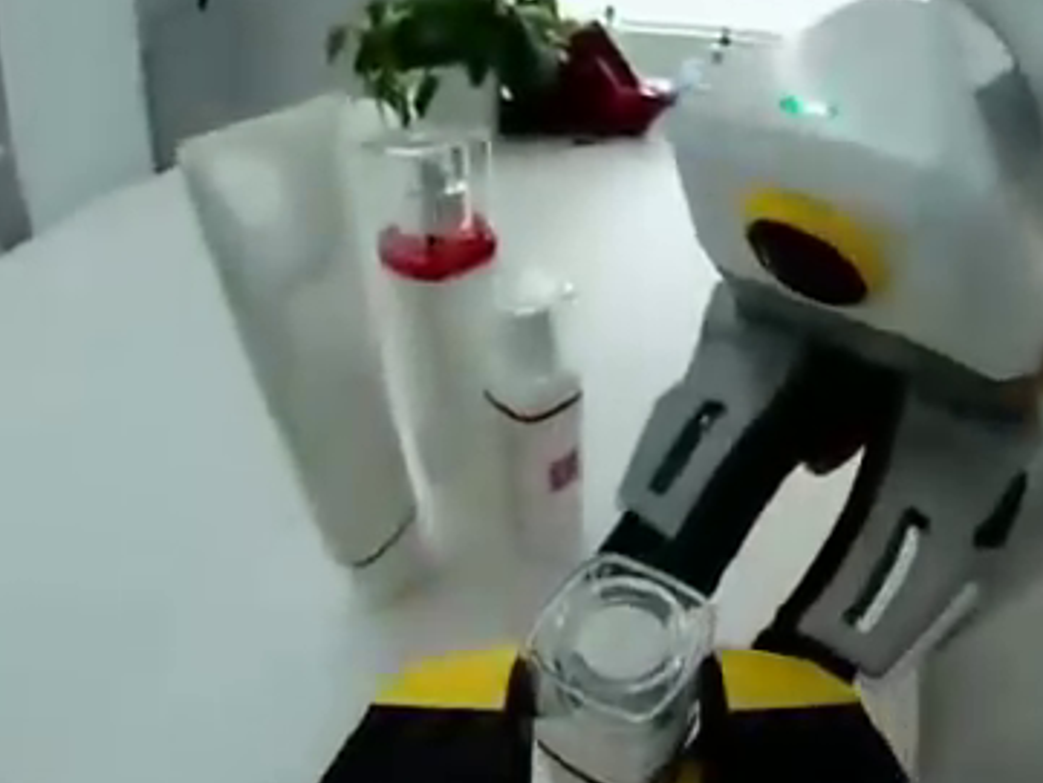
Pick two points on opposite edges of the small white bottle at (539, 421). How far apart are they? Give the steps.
Actual span ≈ 3.0 cm
Edges: (495, 421), (582, 421)
Span in the image = 582 - 495 = 87 px
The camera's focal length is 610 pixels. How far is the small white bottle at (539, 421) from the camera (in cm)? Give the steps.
Depth = focal length · actual span / span in the image = 610 · 3.0 / 87 = 21.0 cm
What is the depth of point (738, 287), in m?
0.139
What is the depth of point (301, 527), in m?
0.260
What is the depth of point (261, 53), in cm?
238.6
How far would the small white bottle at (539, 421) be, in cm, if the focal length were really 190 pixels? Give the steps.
Depth = focal length · actual span / span in the image = 190 · 3.0 / 87 = 6.6 cm
